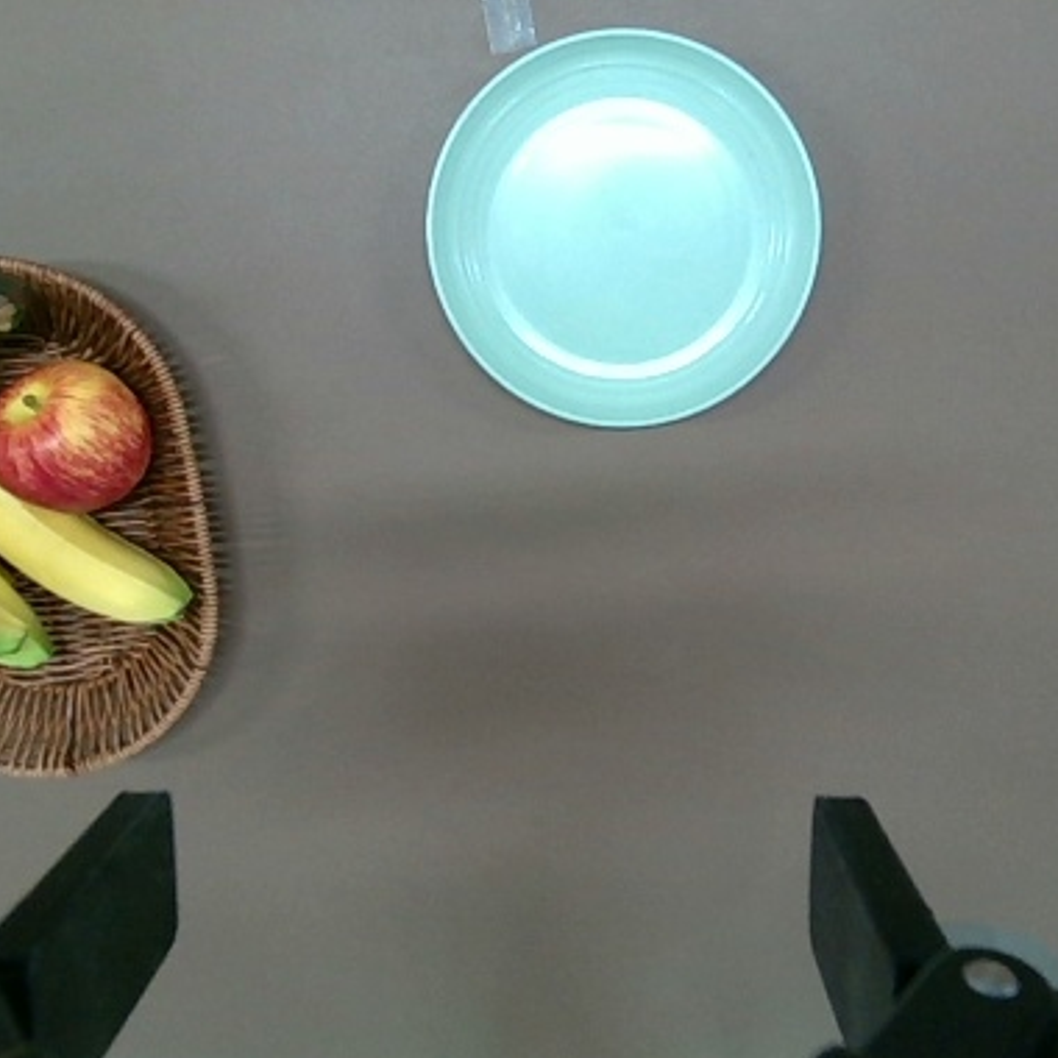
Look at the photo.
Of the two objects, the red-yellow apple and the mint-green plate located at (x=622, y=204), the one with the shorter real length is the red-yellow apple.
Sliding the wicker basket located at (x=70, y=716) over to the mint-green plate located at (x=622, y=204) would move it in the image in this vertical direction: up.
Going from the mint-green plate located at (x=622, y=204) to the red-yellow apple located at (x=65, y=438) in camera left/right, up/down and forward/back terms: 273 millimetres to the left, 120 millimetres down and 37 millimetres back.
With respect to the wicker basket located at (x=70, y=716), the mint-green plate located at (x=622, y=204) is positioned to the right in the frame.
